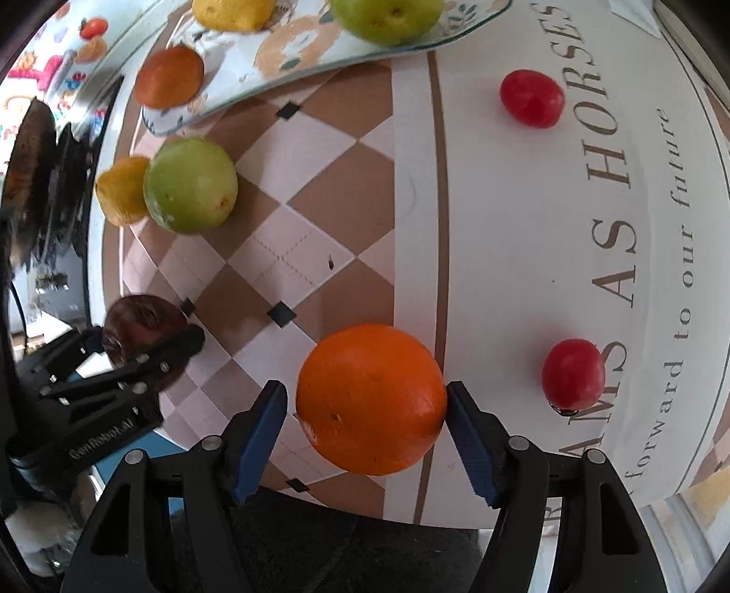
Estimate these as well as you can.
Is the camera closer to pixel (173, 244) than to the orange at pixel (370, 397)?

no

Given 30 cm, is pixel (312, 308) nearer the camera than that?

yes

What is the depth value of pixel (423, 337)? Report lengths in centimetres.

13.1 cm

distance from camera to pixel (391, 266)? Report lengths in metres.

0.132 m

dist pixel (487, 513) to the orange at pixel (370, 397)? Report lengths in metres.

0.131 m

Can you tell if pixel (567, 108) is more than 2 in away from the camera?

yes

